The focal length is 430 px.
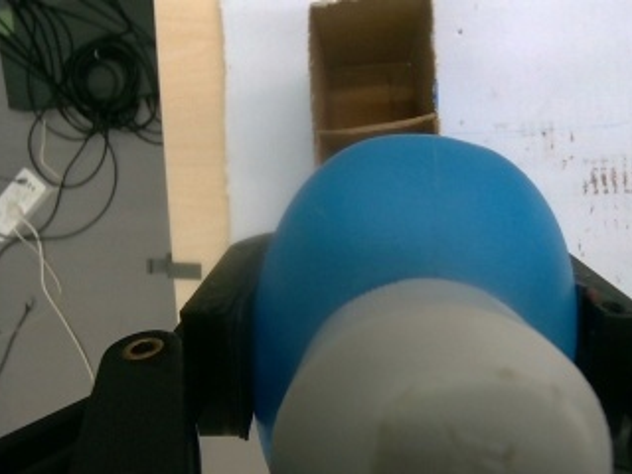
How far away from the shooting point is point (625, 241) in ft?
1.53

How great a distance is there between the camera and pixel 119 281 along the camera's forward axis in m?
1.30

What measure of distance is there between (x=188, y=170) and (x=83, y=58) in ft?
2.99

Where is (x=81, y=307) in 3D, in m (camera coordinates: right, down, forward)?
(-0.692, 0.209, 1.327)

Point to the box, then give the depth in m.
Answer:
(372,83), 0.487 m

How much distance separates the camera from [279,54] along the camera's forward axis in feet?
1.67

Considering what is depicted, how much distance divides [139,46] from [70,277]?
2.279 ft

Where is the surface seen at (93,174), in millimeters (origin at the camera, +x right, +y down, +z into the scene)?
(-633, -178, 1278)

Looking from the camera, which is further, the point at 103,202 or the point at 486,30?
the point at 103,202

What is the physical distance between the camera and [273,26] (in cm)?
50.7

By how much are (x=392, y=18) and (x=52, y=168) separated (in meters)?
1.24

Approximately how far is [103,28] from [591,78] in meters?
1.22

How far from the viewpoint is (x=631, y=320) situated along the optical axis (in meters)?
0.07

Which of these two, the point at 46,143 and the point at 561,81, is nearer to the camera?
the point at 561,81

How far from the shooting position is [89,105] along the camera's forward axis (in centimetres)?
122.8

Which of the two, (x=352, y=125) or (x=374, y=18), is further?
(x=352, y=125)

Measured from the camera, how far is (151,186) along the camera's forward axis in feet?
4.13

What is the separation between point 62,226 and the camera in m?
1.31
